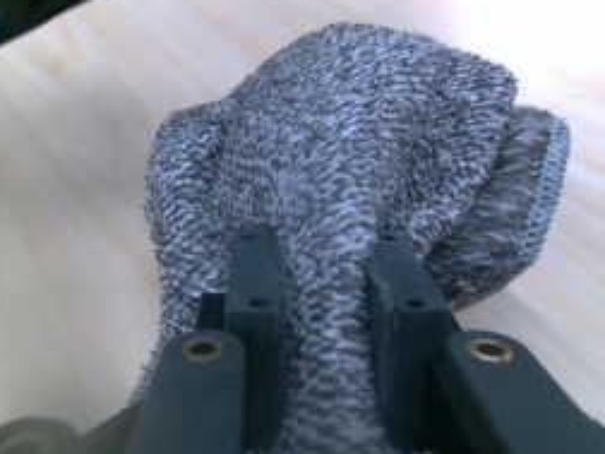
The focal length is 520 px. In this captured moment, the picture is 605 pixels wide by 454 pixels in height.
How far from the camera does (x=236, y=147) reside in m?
0.115

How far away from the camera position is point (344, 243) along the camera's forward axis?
91mm

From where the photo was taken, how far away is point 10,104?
9.72 inches

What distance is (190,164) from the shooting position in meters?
0.117

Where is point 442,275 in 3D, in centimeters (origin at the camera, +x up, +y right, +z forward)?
(-1.0, 2.9, 11.1)

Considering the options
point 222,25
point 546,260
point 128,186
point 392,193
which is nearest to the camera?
point 392,193

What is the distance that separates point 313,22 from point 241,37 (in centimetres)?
3.6

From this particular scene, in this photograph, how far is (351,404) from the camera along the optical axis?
0.078 meters

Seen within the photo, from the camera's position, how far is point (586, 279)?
0.168 m

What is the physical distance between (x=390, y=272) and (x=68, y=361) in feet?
0.425

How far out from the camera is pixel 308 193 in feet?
0.315

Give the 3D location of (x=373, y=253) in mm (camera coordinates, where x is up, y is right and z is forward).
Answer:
(-5, 12, 90)

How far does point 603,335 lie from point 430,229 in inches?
3.50

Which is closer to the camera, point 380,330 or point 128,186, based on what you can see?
point 380,330

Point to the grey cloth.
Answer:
[361, 200]

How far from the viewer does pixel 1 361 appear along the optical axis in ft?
0.555

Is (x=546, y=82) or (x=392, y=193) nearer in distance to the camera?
(x=392, y=193)

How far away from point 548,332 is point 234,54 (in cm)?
18.1
